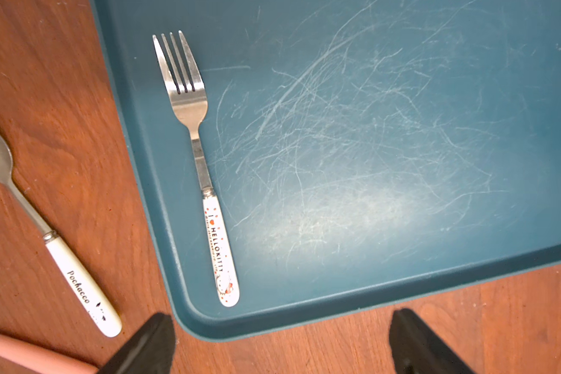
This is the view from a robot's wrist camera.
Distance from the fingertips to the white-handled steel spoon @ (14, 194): 7.9 inches.
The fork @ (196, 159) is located 4.8 inches from the end effector's fingertips.
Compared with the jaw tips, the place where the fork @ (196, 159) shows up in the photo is higher.
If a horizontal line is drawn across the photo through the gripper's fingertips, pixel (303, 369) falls below it.
